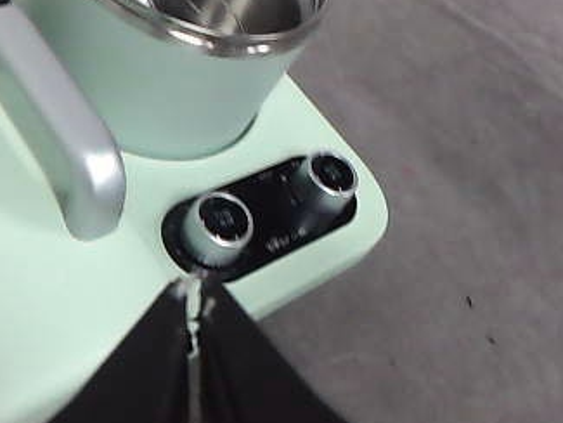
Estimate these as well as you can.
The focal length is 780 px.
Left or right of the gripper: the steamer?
left
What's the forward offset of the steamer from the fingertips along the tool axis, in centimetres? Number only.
25.3
